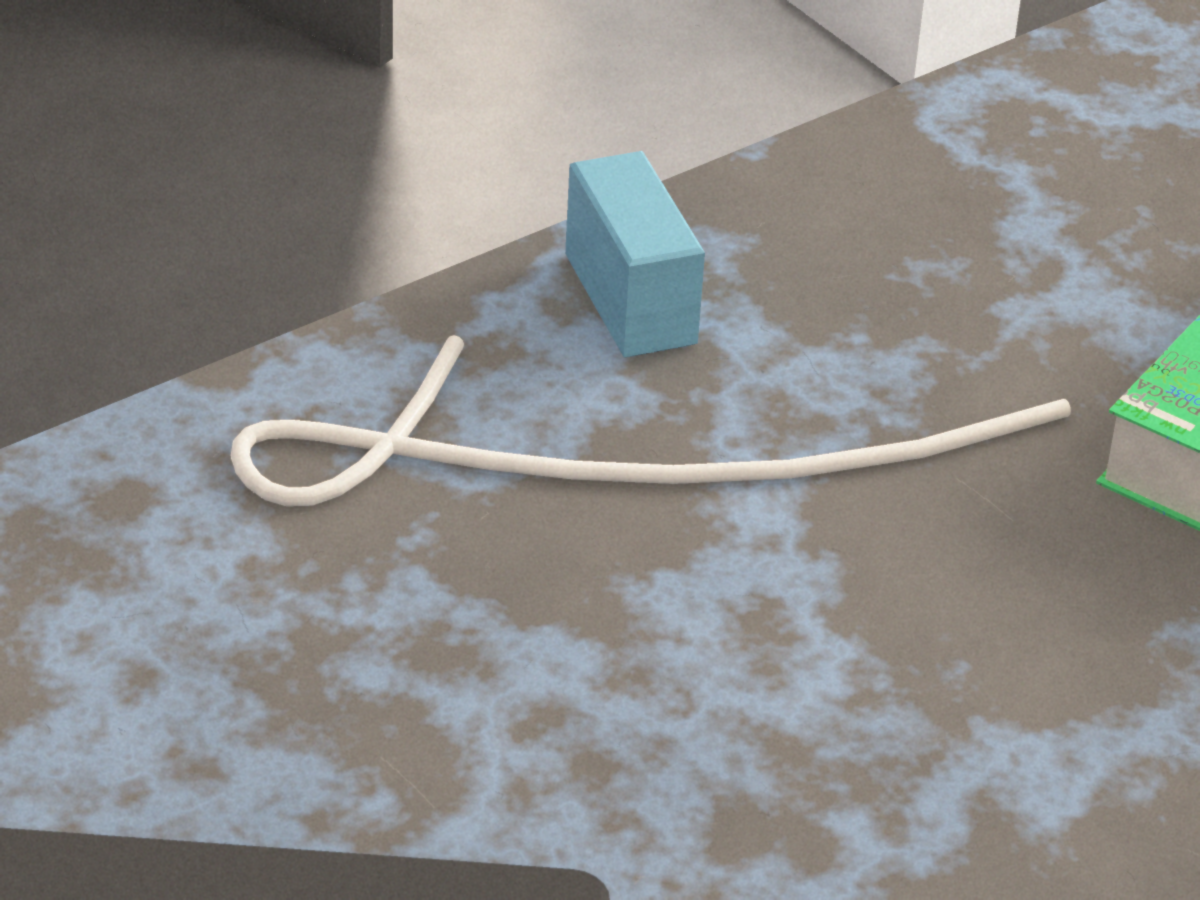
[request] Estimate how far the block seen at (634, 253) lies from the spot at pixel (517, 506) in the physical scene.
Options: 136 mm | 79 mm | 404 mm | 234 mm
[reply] 79 mm
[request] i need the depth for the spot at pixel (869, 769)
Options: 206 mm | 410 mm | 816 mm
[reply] 816 mm
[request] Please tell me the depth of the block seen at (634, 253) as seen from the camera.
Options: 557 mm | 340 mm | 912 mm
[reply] 912 mm
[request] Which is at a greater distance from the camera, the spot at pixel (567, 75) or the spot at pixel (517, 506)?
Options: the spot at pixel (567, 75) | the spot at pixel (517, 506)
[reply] the spot at pixel (567, 75)
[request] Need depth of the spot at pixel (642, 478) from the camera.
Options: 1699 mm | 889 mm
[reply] 889 mm
